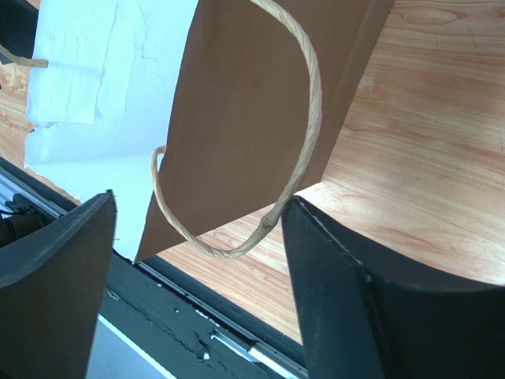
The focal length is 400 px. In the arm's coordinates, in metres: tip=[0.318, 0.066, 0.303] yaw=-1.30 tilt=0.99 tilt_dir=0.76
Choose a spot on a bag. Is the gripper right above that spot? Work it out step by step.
Bag: pixel (210, 86)
Going straight down, the gripper lands at: (376, 160)
Gap right in the image ~ -0.024 m
Gap up in the image ~ 0.049 m
Image right, in the arm's axes = (cos(yaw), sin(yaw)) = (cos(-1.30), sin(-1.30)) = (0.267, -0.964)
Image up, in the arm's axes = (-sin(yaw), cos(yaw)) = (0.964, 0.267)
Move = gap right * image right + gap up * image up = -0.024 * (0.267, -0.964) + 0.049 * (0.964, 0.267) = (0.041, 0.036) m
Target = tip + move = (0.318, 0.066) + (0.041, 0.036) = (0.359, 0.102) m
Length of the move = sqrt(0.041**2 + 0.036**2) = 0.055 m
Lined up (within 0.02 m)? 0.055 >= 0.02, so no
